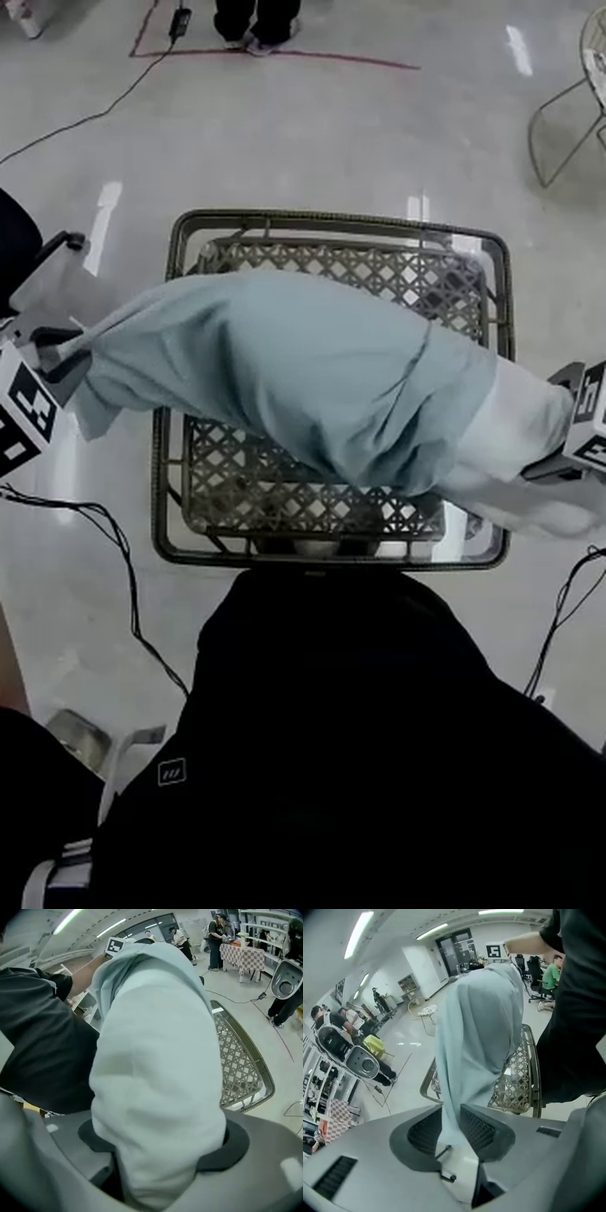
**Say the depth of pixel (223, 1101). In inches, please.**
It's roughly 11.0 inches from the lens.

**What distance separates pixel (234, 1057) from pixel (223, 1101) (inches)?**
The distance is about 8.1 inches.

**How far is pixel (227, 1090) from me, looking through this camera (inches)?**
11.3 inches from the camera.

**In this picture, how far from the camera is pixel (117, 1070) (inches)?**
Around 2.8 inches.

